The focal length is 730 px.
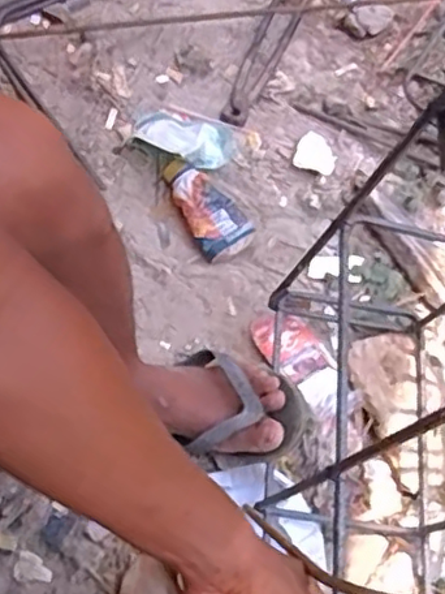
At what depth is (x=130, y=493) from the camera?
16.30 inches

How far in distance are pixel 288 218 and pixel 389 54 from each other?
292 mm

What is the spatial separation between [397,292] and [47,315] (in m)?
0.615

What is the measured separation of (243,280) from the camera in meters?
0.891

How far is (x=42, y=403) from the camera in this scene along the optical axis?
1.213ft

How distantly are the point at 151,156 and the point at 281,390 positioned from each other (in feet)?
1.166

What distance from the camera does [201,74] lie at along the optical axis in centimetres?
98.1

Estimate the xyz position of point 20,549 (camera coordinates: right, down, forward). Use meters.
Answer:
(-0.212, 0.264, 0.753)

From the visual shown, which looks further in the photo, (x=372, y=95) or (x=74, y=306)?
(x=372, y=95)

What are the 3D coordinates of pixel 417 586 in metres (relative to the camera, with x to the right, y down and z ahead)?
(0.203, 0.303, 0.756)

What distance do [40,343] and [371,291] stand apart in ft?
1.948

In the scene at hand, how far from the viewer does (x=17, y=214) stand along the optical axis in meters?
0.385

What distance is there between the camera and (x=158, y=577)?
2.390 ft

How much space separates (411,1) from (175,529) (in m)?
0.861

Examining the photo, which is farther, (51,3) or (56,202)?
(51,3)

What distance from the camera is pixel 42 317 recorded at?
0.364 metres

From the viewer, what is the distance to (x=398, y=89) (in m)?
0.994

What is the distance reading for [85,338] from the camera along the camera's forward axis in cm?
38.3

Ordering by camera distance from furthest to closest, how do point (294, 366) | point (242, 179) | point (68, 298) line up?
point (242, 179), point (294, 366), point (68, 298)

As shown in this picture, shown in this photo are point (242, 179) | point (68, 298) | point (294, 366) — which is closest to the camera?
point (68, 298)

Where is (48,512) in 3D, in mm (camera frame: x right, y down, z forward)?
(-186, 230, 769)

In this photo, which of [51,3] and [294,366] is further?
[51,3]
